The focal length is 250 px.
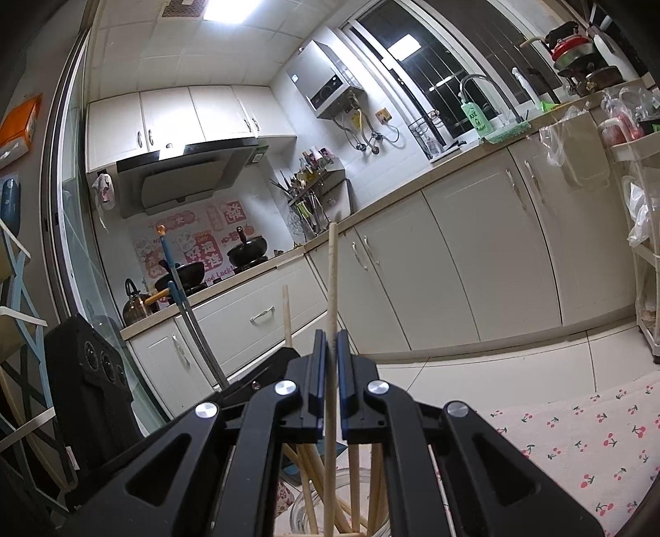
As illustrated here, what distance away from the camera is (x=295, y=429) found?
6.5cm

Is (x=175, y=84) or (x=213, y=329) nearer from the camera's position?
(x=213, y=329)

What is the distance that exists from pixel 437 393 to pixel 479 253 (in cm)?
56.0

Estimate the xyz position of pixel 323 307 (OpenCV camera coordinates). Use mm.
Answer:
(-46, 165, 1393)

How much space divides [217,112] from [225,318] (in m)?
1.421

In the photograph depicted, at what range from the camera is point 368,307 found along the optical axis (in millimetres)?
1264

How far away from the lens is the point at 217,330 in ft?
3.255

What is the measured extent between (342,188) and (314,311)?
2.854 feet

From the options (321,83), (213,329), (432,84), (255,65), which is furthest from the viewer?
(255,65)

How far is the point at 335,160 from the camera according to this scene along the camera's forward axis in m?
1.634

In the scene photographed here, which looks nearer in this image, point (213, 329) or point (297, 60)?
point (213, 329)

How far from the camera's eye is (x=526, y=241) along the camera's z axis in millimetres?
657

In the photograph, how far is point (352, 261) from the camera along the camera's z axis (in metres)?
1.217

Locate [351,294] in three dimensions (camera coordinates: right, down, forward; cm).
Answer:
(10.1, 8.8, 130.2)

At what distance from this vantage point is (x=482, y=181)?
0.692 meters

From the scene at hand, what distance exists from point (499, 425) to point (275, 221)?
6.387 ft

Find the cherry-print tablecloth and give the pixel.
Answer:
(578, 446)

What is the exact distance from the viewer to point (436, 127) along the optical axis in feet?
4.085
